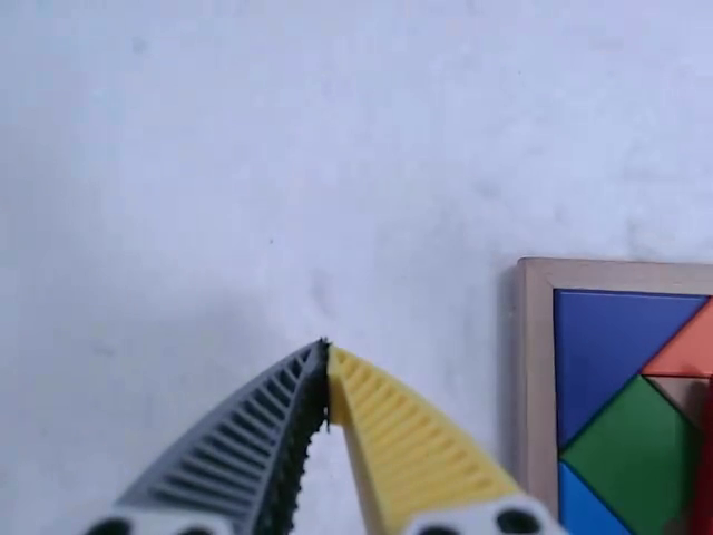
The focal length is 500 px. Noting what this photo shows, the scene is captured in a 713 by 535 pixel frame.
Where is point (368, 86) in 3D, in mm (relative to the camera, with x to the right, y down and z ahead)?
(4, -65, 180)

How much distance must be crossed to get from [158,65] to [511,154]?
0.425ft

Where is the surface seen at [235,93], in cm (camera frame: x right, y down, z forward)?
(-4.3, -6.2, 18.0)

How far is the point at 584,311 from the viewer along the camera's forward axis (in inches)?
6.27

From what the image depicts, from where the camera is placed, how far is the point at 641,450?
0.15m

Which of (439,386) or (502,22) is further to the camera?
(502,22)

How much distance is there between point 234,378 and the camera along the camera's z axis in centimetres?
16.4

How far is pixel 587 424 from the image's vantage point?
153 mm

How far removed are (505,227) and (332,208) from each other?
0.195 feet

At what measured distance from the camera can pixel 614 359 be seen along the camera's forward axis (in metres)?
0.16

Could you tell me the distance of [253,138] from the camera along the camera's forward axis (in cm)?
17.7

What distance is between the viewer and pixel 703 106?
17.9 centimetres

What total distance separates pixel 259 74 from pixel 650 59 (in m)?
0.14

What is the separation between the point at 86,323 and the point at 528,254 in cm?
14.9

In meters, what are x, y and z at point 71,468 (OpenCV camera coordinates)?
(-0.090, 0.063, 0.160)

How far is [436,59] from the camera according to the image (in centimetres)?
18.1

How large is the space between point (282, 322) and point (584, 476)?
104mm

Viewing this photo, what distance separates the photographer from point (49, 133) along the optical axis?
177 mm
